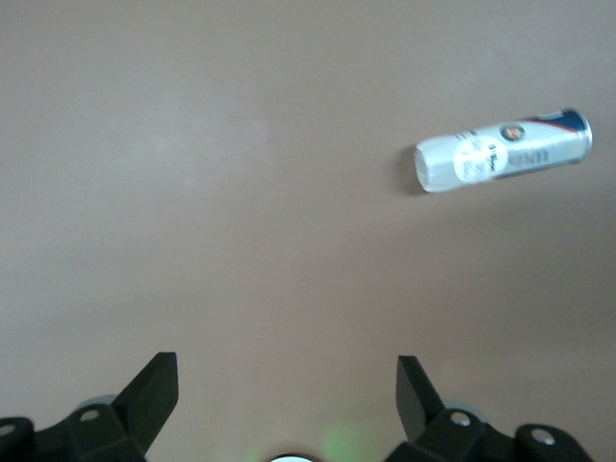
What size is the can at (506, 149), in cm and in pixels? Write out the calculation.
Physical span ~ 22.9 cm
Endpoints: (416, 169), (591, 131)
Apparent span = sqrt((591 - 416)**2 + (169 - 131)**2) = 179 px
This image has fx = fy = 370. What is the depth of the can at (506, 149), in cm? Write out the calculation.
Distance from the camera = focal length * physical span / apparent span = 370 * 22.9 / 179 = 47.3 cm
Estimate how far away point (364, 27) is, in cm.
51.9
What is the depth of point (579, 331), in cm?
61.4
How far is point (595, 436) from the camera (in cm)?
65.6
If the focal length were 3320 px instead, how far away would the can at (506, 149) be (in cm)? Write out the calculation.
Distance from the camera = focal length * physical span / apparent span = 3320 * 22.9 / 179 = 424.7 cm
